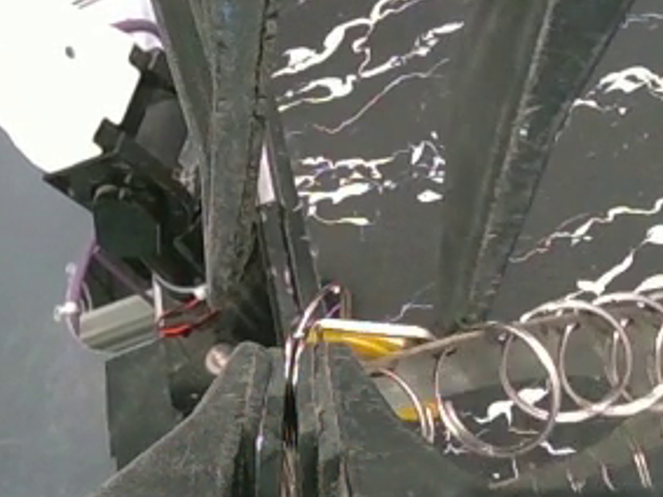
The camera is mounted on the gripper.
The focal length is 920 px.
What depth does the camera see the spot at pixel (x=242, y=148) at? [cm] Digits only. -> 15
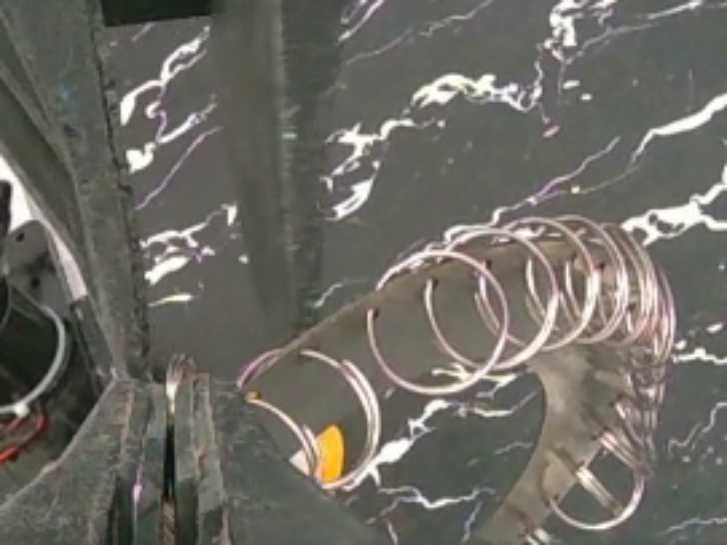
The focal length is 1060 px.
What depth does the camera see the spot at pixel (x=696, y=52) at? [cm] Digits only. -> 52
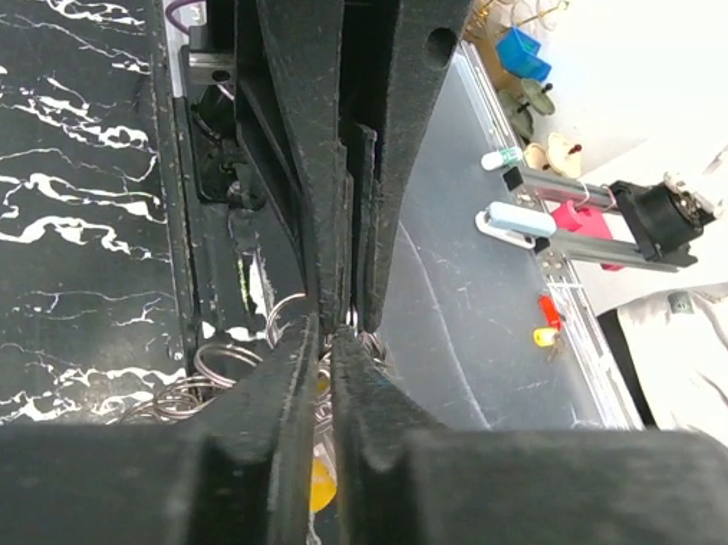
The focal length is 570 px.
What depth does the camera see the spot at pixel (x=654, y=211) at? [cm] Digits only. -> 96
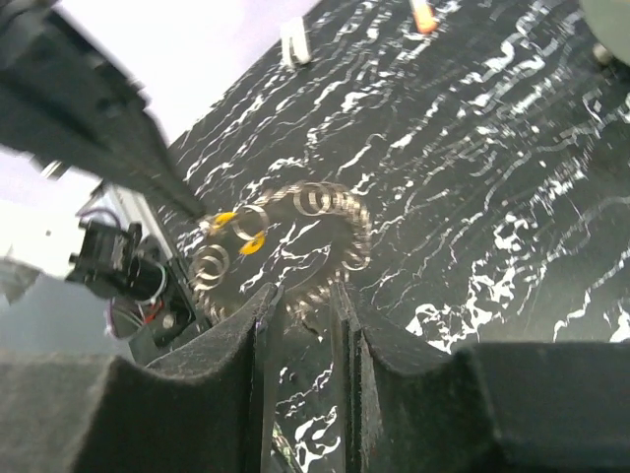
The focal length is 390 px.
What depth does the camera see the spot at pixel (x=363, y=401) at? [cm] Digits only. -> 9
